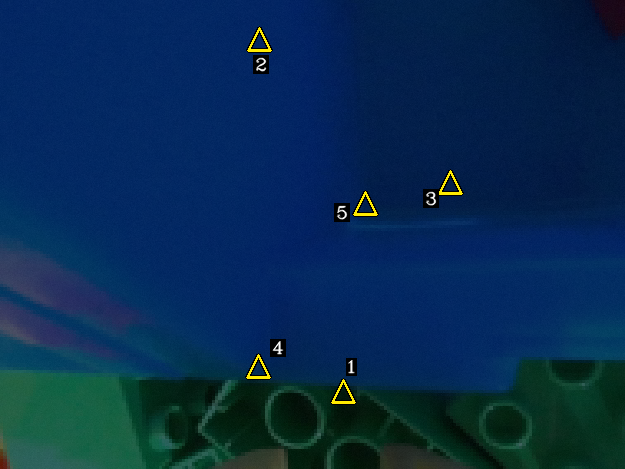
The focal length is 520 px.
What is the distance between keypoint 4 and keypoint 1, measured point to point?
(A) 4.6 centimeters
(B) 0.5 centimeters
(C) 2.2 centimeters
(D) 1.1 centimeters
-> A
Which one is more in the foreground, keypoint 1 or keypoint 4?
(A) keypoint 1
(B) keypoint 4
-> B
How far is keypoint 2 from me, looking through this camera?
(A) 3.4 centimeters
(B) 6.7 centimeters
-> B
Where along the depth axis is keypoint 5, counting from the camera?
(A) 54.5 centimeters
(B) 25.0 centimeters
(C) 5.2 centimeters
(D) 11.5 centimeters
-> D
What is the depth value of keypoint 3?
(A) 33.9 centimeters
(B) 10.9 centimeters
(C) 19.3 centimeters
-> B
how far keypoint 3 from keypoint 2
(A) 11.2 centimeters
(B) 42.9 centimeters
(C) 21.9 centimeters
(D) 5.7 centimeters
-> D
